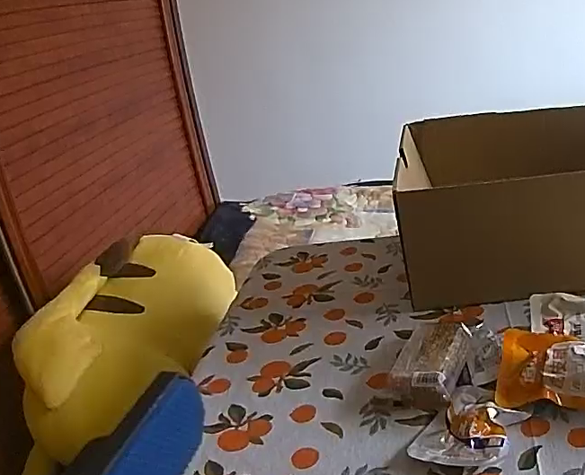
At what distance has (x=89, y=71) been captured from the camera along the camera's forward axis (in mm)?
976

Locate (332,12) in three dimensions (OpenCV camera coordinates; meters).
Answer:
(0.127, -0.902, 2.096)

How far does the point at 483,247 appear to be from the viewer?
18.03 inches

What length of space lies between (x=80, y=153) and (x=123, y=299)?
13.08 inches

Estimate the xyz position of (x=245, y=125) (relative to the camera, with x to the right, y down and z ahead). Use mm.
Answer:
(-215, -484, 2388)

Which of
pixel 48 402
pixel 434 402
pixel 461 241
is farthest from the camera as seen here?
pixel 48 402

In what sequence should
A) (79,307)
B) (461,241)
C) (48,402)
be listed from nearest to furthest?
(461,241) < (48,402) < (79,307)

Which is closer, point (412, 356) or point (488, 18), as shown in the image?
point (412, 356)

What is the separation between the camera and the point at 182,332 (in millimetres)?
742

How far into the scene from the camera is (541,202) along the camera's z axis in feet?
1.400

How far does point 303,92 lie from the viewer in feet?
7.435

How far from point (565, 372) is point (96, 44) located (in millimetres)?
991

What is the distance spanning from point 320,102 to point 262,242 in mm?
1162

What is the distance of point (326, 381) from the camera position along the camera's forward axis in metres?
0.443

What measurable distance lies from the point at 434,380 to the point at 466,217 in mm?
149

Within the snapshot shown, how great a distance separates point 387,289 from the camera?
0.555 m

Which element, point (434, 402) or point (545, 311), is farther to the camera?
point (545, 311)

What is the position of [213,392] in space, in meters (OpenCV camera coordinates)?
(-0.072, 0.132, 0.463)

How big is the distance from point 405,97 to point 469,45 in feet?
1.109

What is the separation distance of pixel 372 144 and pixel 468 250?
6.177ft

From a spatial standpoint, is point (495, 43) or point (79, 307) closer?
point (79, 307)

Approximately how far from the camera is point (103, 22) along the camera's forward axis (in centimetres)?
101.4

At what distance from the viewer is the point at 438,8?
78.37 inches
